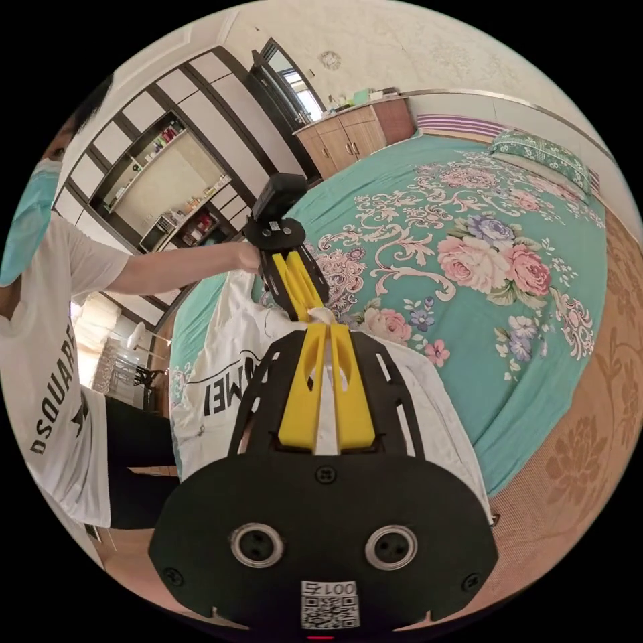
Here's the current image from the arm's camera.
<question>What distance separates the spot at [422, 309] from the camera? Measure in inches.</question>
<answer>Approximately 12 inches</answer>
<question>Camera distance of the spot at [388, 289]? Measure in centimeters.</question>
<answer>Approximately 35 centimeters</answer>
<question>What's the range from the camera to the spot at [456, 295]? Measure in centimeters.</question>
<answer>Approximately 29 centimeters</answer>
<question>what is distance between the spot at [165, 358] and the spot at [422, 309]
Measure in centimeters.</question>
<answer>Approximately 301 centimeters</answer>
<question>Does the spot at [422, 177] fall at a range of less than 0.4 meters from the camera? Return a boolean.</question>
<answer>False</answer>
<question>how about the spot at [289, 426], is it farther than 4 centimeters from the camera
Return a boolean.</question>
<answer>True</answer>
